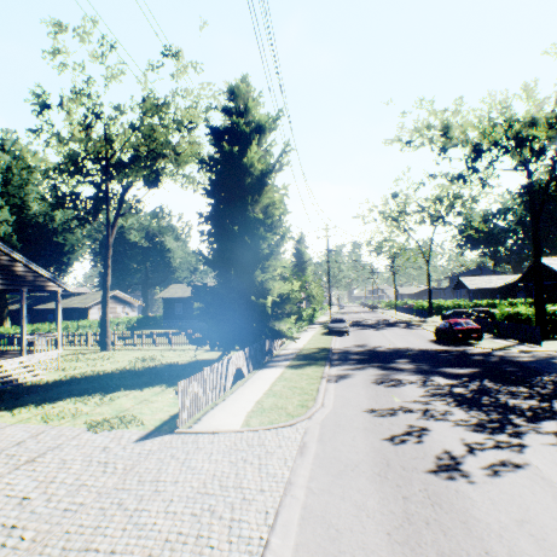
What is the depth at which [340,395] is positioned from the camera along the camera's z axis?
1400 cm

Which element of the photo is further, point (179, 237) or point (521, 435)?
point (179, 237)

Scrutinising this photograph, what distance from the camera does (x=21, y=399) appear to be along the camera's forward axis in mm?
13904

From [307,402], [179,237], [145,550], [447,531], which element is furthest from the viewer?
[179,237]

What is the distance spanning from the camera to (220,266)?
2143 cm

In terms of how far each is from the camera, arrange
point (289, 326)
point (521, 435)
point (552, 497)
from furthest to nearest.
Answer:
point (289, 326)
point (521, 435)
point (552, 497)

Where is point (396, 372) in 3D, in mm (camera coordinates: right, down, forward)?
(5264, 4283, 18030)

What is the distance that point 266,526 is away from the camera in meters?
5.81

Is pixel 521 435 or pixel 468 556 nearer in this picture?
pixel 468 556

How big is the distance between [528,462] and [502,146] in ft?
103

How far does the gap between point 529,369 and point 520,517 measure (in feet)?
46.5

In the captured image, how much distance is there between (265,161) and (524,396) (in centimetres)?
1714

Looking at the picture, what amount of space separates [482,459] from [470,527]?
2824 mm

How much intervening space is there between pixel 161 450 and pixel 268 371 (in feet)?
32.1

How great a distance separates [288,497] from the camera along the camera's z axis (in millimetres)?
6698

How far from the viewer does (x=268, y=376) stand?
17190mm

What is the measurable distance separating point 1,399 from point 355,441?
13183 mm

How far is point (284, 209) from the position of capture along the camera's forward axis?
71.3ft

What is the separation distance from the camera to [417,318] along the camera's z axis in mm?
60138

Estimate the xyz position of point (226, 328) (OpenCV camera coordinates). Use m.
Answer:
(-2.67, 2.50, 19.20)

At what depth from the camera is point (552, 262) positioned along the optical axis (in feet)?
129

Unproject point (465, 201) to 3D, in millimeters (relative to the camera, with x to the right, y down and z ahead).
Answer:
(26710, -11096, 58972)

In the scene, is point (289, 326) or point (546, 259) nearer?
point (289, 326)
